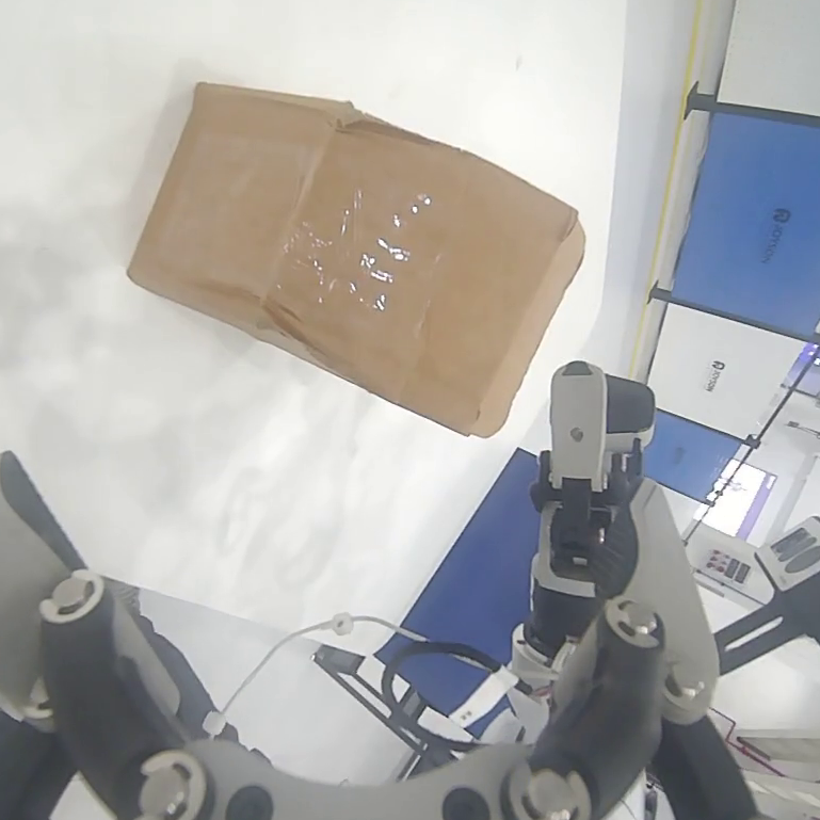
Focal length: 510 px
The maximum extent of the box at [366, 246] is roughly 15.0 centimetres.
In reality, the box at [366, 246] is 7.4 centimetres wide.
